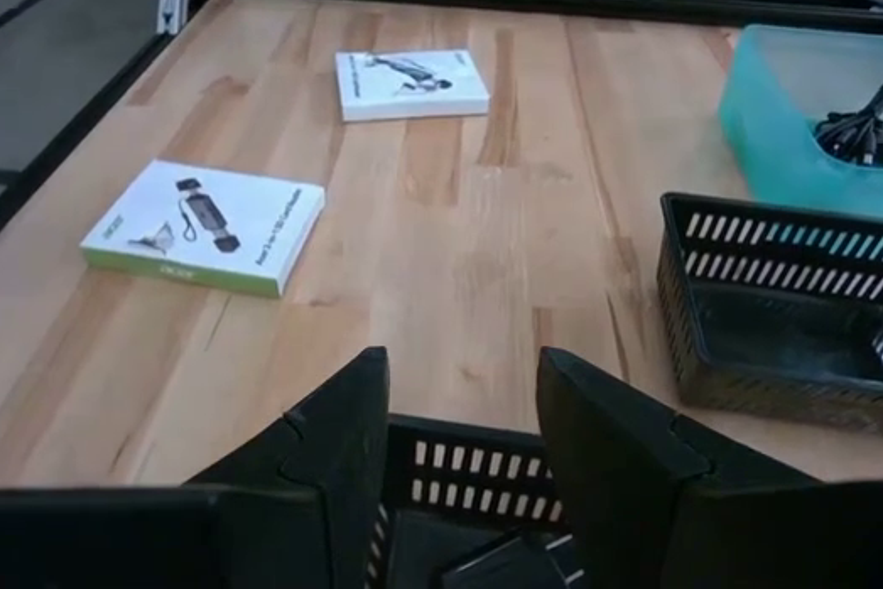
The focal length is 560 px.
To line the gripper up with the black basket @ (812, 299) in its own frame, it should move 208 millimetres right and 61 millimetres down.
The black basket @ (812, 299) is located 288 millimetres from the end effector's fingertips.
